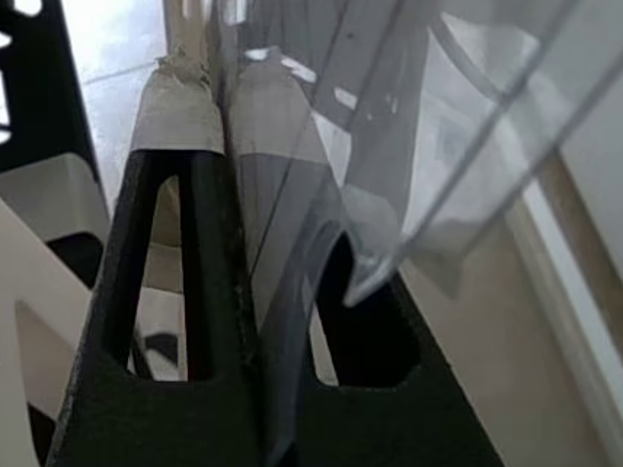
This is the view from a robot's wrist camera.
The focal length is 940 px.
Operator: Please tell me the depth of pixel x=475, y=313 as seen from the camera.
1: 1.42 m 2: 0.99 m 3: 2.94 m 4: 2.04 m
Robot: 1
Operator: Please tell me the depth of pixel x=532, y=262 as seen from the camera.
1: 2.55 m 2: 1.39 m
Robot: 2
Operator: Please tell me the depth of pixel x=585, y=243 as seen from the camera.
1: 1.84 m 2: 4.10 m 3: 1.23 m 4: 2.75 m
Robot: 3
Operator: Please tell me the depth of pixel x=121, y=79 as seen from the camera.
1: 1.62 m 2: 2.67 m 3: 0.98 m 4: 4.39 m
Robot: 1
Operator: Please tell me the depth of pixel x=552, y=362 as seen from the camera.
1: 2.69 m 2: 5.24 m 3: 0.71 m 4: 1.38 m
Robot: 4
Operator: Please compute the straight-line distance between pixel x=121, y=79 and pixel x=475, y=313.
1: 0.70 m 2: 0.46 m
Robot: 1
